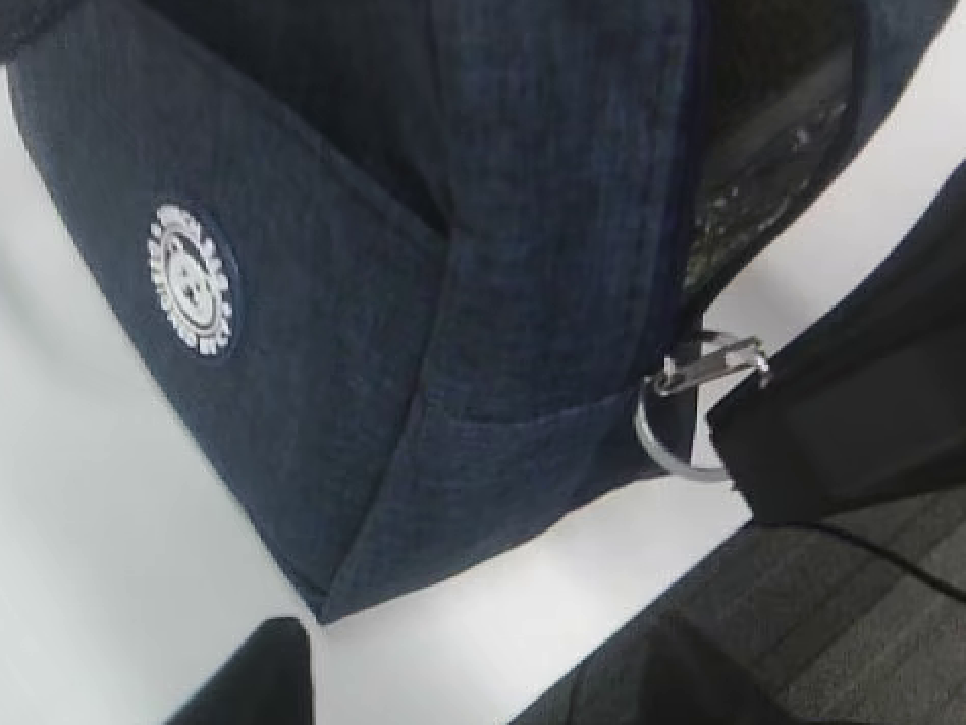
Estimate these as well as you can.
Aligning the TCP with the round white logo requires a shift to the left.
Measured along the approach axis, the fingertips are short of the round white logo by 12.9 centimetres.
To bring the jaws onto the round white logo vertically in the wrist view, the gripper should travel 2.1 centimetres up.
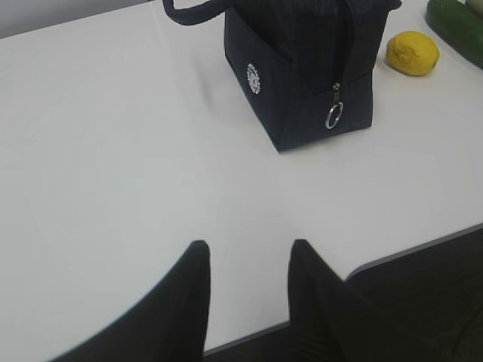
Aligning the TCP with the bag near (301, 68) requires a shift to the right.
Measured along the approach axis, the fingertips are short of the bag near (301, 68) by 27.0 centimetres.
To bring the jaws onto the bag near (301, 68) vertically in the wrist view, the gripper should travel 3.4 centimetres up.
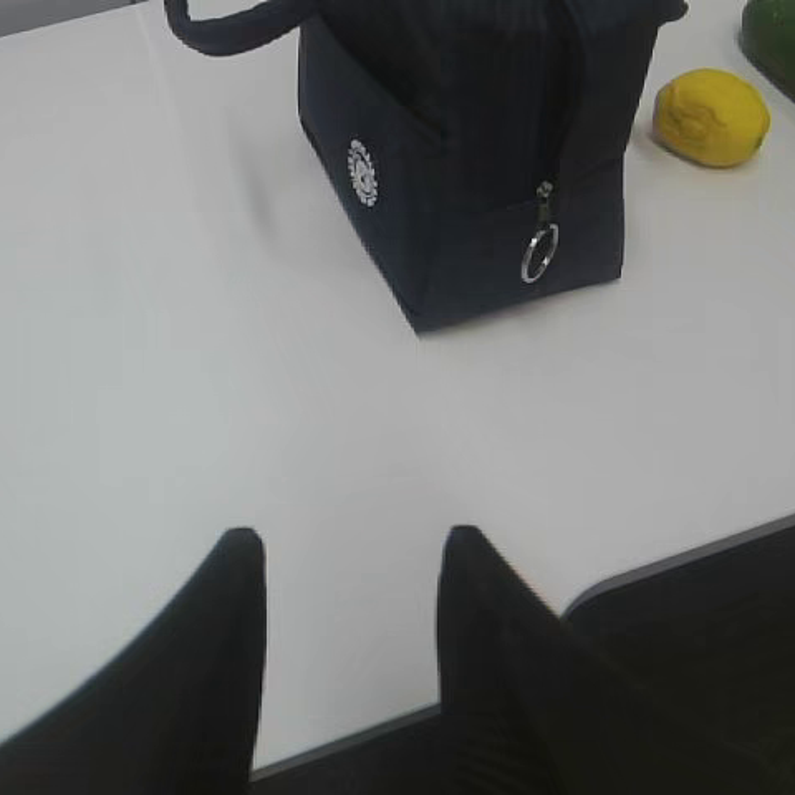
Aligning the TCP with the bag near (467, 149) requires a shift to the right.
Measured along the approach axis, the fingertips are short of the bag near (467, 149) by 27.1 centimetres.
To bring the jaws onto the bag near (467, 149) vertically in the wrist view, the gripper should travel 3.4 centimetres up.
